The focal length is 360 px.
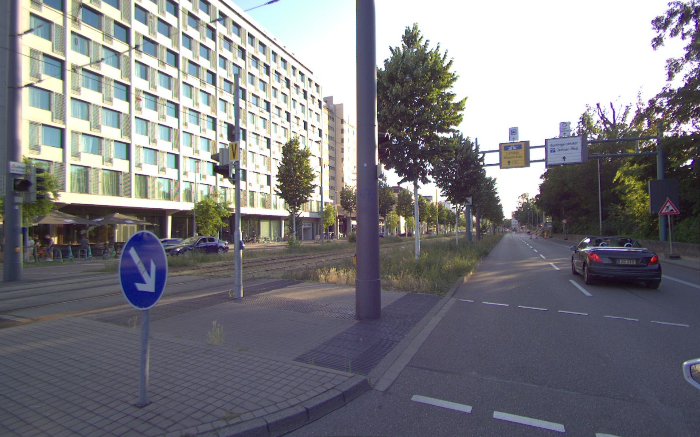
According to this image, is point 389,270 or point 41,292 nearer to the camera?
point 41,292

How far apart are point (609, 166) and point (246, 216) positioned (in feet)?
181

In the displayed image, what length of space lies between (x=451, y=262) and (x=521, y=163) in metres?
15.2

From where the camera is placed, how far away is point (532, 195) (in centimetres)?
7035

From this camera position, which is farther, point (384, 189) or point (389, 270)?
point (384, 189)

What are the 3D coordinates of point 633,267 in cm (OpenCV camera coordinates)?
(727, 116, 929)

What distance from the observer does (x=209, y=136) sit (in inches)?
1798

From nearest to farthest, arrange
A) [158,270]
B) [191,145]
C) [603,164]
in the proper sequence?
1. [158,270]
2. [603,164]
3. [191,145]

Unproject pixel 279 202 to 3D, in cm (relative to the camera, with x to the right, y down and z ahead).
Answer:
(-1212, -295, 5950)

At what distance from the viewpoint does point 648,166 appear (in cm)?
2382

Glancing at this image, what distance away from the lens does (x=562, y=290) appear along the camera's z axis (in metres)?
9.20

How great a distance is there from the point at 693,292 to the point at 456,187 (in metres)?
12.9

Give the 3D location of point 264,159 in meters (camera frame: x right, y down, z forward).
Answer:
(-13.78, -9.29, 56.21)

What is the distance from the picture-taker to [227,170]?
731 centimetres

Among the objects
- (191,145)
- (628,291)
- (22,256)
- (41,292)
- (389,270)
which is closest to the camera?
(41,292)

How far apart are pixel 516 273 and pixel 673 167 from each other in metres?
19.4

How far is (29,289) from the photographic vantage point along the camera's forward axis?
8.64 meters

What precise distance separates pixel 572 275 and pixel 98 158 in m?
38.1

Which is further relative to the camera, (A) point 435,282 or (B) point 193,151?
(B) point 193,151

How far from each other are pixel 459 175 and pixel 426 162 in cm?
848

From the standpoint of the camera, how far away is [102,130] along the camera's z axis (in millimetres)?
33550

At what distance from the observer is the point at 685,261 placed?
1576 cm

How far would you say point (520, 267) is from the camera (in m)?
14.2
